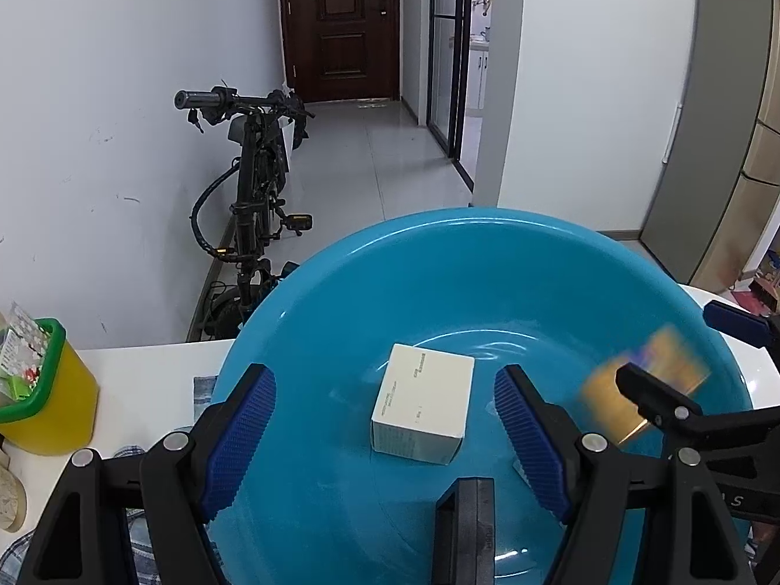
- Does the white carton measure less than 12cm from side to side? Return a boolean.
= True
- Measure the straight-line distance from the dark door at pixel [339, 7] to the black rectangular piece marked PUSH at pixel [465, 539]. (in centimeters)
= 387.7
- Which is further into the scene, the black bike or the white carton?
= black bike
